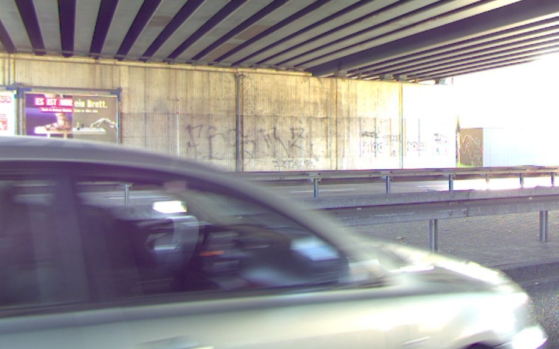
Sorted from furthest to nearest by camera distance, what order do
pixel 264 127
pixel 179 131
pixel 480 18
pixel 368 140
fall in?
1. pixel 368 140
2. pixel 264 127
3. pixel 179 131
4. pixel 480 18

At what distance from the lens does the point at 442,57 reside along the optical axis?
27012mm

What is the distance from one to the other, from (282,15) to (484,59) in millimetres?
13647

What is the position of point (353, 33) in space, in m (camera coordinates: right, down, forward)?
(2.71, -4.95, 21.18)

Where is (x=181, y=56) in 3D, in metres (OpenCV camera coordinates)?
(-4.40, -5.13, 26.69)

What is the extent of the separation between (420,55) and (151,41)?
40.1 feet

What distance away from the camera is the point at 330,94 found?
30.0m

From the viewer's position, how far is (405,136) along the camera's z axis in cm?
3234

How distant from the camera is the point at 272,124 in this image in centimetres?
2848

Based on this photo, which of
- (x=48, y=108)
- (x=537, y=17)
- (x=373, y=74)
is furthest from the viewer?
(x=373, y=74)

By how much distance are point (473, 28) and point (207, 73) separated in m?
12.1

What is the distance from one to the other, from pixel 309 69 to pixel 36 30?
12.6m

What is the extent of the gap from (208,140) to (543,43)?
48.9 feet

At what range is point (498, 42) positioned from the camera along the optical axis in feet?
76.3

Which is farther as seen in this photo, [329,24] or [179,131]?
[179,131]

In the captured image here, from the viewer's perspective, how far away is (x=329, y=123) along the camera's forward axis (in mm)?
30131

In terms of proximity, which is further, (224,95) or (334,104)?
(334,104)

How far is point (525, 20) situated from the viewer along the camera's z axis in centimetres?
1928

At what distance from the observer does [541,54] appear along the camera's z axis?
2619 centimetres

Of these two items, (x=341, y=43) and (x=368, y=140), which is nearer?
(x=341, y=43)

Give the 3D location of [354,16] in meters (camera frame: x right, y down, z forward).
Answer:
(2.50, -5.04, 19.18)

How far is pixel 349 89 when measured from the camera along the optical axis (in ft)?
99.8

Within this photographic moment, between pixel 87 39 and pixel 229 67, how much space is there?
635cm
